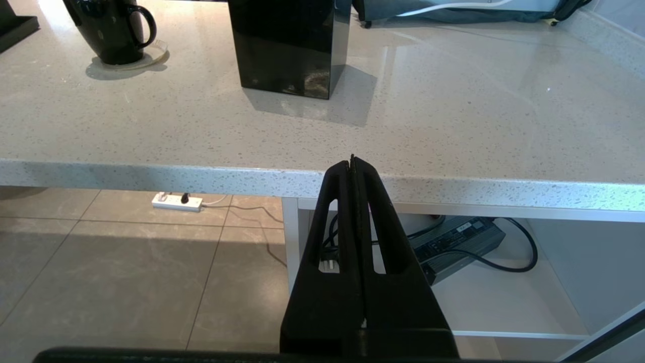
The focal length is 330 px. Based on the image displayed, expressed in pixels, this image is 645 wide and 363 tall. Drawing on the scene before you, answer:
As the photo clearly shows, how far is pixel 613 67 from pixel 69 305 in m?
1.537

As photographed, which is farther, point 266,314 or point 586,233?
point 266,314

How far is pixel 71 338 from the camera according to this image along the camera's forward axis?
3.331ft

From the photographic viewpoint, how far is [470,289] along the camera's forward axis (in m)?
0.679

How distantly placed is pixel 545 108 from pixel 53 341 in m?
1.405

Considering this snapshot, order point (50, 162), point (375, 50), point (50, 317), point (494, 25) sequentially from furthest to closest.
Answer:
1. point (50, 317)
2. point (494, 25)
3. point (375, 50)
4. point (50, 162)

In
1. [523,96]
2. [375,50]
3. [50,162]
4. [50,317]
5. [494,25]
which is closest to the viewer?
[50,162]

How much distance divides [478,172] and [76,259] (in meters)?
1.399

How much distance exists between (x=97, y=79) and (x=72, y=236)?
111.4 centimetres

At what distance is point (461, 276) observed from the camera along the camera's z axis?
2.288ft

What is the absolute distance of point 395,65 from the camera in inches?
18.95

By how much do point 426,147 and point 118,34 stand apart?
44.8cm

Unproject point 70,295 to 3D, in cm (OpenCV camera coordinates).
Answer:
(-85.7, 37.6, 110.5)

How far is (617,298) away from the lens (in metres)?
0.566

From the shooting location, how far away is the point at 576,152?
14.12 inches

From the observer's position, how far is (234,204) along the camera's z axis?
4.543 feet

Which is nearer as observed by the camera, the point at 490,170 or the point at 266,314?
the point at 490,170

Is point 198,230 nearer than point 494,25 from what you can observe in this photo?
No

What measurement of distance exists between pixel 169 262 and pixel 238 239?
255 mm

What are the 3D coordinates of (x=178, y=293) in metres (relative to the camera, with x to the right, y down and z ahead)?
(-0.497, 0.376, 1.123)

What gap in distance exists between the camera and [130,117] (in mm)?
377

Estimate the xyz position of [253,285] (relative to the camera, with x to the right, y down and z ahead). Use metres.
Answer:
(-0.243, 0.355, 1.153)

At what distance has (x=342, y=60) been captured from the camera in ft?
1.473
